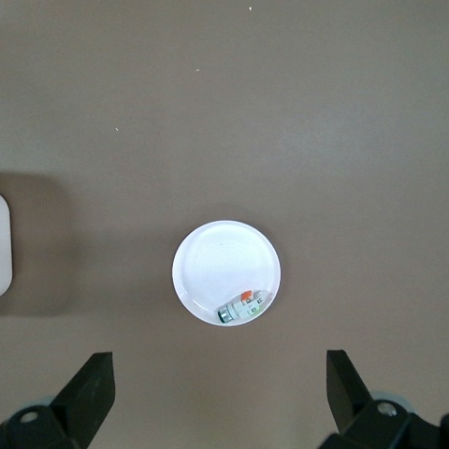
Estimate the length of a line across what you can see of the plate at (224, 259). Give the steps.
Real span ≈ 18.6 cm
Edge pixels: (172, 273), (280, 273)
Span in the image = 280 - 172 = 108 px
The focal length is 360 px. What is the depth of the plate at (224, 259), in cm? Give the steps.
Depth = focal length · real span / span in the image = 360 · 18.6 / 108 = 62.0 cm
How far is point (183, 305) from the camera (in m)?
0.65
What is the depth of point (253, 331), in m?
0.65
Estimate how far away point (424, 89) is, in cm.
59.0
